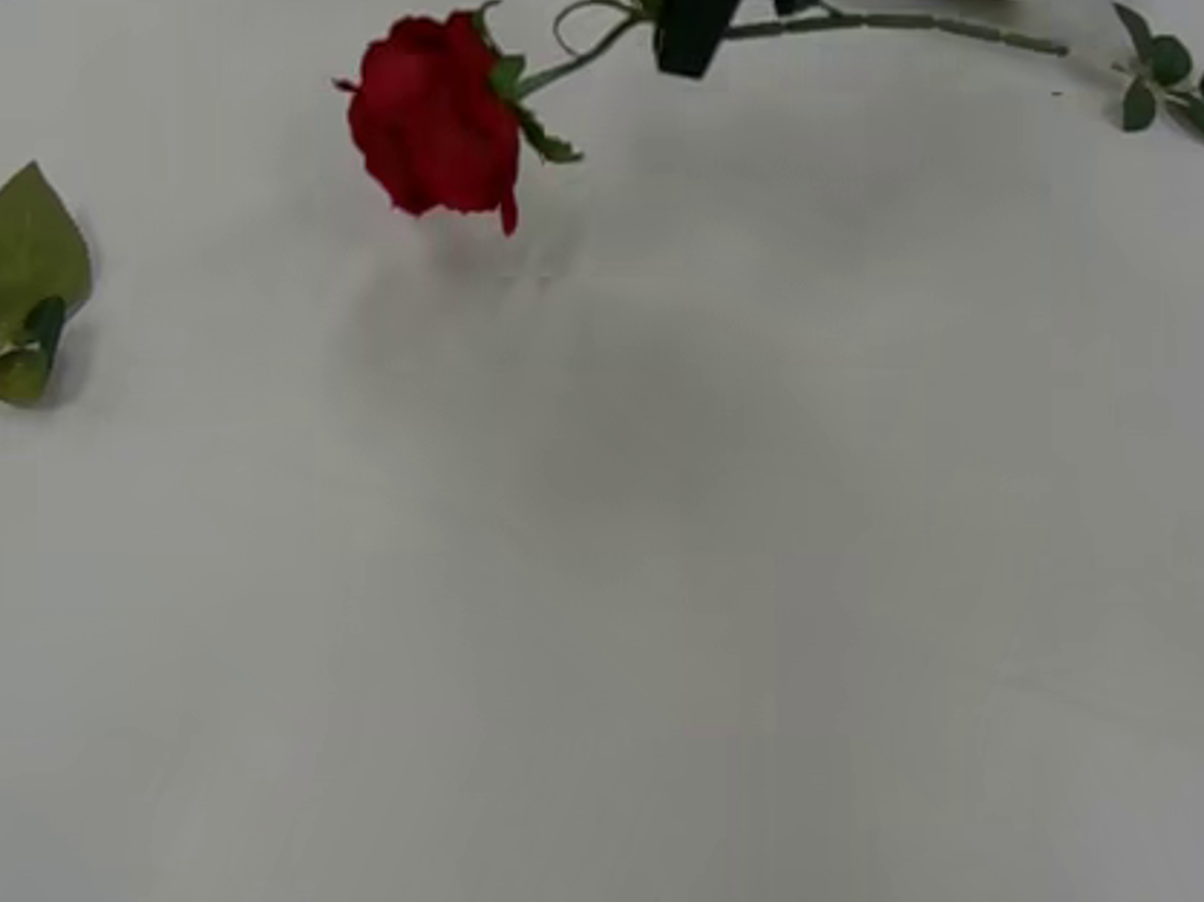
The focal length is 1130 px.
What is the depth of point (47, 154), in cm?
48.9
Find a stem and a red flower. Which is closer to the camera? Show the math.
Stem: at (614, 38), depth ≈ 61.4 cm
Red flower: at (427, 113), depth ≈ 42.5 cm
Comparison: 42.5 < 61.4
Closer to the camera: red flower
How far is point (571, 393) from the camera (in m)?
0.481
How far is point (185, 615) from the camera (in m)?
0.389
